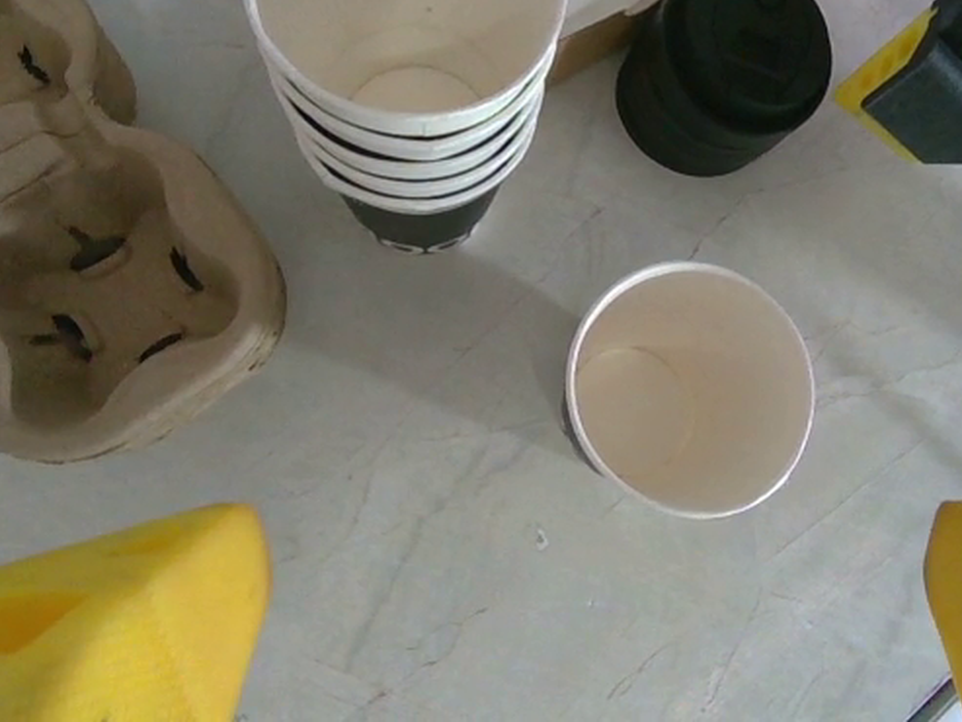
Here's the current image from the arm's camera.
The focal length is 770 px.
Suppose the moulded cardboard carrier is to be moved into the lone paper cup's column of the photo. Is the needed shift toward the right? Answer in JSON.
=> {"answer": "yes"}
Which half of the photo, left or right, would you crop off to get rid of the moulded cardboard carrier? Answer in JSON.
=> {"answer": "left"}
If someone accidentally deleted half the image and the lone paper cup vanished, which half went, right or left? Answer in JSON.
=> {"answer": "right"}
